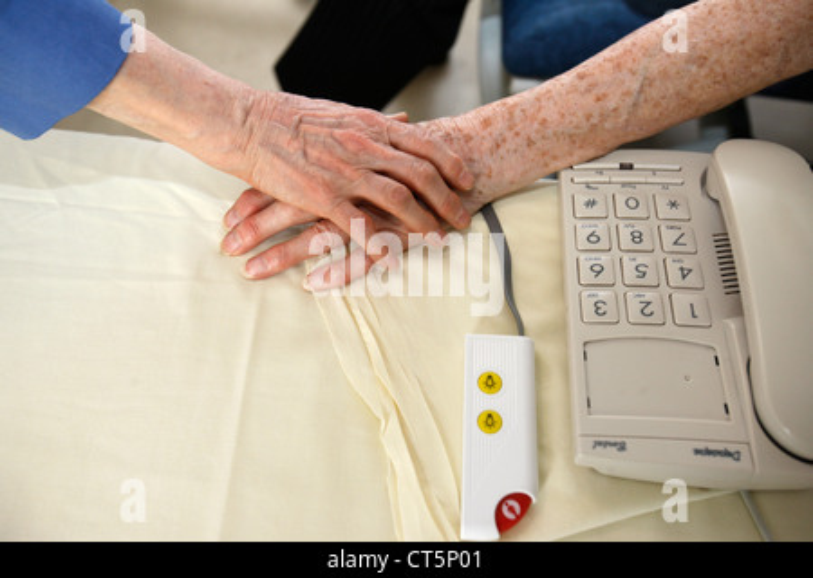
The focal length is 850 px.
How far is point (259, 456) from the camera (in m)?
0.534
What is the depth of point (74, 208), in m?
0.624
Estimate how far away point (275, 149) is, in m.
0.637
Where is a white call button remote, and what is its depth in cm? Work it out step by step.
Position in the image: (497, 436)
Opposite edges: (494, 539), (503, 336)
Span in pixels = sqrt((503 - 494)**2 + (539 - 336)**2) = 203 px
Actual span ~ 12.5 cm
Distance from the camera = focal length * actual span / span in pixels = 850 * 12.5 / 203 = 52.3 cm
